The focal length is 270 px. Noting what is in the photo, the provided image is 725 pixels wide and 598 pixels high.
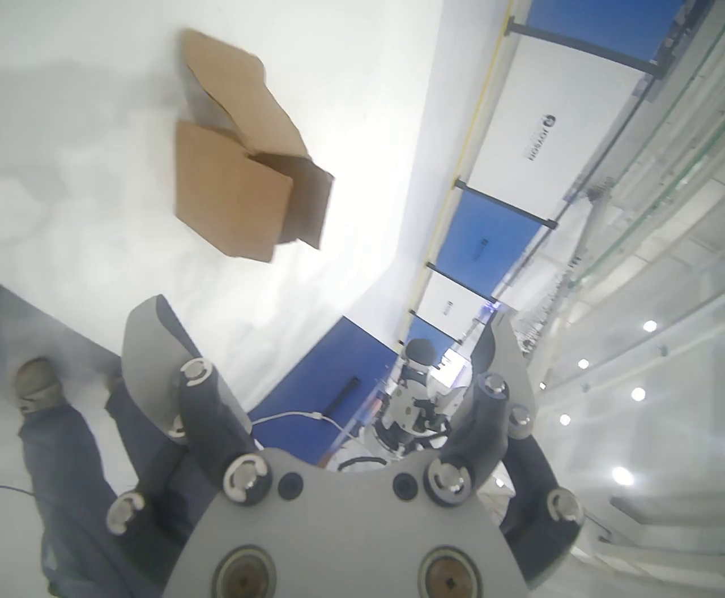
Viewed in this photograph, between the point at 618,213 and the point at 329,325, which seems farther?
the point at 618,213

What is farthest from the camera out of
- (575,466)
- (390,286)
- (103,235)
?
(575,466)

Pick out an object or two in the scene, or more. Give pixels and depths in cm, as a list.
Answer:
- carton (243, 187): 19.6 cm

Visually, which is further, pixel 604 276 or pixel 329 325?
pixel 604 276

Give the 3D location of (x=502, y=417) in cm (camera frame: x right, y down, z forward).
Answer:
(4.3, 3.4, 7.6)

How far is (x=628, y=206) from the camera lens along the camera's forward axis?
4.158m

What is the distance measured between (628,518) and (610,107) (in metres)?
6.009

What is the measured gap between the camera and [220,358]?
0.417 m

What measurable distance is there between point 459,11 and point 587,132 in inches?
56.36

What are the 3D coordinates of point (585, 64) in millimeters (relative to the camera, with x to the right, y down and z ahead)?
(1732, -1737, 1797)

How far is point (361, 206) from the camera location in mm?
514

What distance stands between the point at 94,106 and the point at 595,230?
6464 mm

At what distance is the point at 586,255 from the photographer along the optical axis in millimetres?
4951

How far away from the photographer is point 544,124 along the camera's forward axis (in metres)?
2.221

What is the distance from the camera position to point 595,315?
504.0 centimetres

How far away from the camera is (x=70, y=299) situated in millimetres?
211

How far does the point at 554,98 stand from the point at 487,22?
0.828 meters

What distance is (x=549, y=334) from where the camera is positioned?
574.4cm
